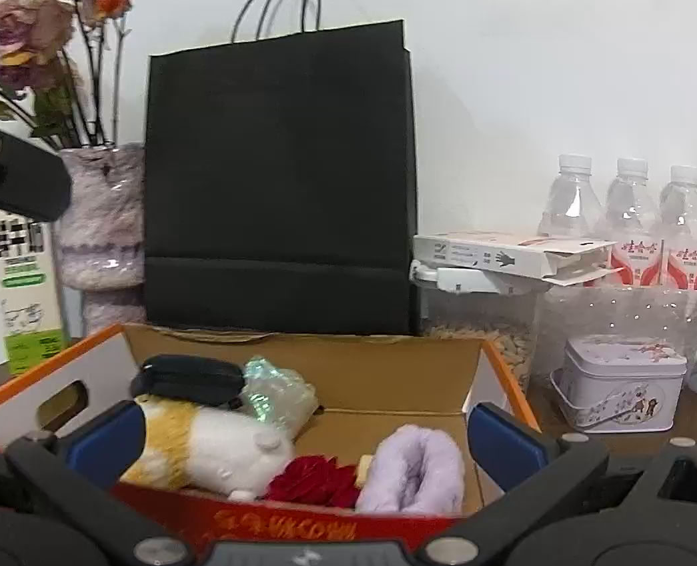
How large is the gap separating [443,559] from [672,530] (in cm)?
3.5

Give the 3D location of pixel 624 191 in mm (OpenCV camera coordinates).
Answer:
(280, -92, 440)

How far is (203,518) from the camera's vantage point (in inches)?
7.51

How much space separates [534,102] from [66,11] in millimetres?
467

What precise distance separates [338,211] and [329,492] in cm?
22.8

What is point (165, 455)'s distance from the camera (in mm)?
268

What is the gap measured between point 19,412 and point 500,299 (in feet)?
1.249

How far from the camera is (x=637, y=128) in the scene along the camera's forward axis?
1.442ft

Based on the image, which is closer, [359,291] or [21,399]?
[21,399]

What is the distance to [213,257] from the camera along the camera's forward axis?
0.443m

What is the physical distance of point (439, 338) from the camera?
0.400 m

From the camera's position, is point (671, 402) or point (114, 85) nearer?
point (671, 402)

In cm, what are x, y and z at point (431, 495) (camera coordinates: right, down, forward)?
(4.2, 10.2, 22.2)

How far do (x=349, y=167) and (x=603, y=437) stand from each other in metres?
0.310

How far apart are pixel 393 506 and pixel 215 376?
0.152m

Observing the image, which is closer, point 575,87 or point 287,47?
point 287,47

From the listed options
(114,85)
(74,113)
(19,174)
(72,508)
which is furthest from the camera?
(114,85)

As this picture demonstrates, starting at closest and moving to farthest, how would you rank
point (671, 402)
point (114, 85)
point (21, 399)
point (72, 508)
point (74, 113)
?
point (72, 508), point (21, 399), point (671, 402), point (74, 113), point (114, 85)

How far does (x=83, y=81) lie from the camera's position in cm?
50.8

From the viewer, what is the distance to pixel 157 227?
451 mm

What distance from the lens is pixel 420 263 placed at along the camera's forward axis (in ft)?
1.361

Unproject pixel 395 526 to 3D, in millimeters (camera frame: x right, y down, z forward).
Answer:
(20, 97, 181)

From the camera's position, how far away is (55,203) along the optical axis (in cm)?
11.3
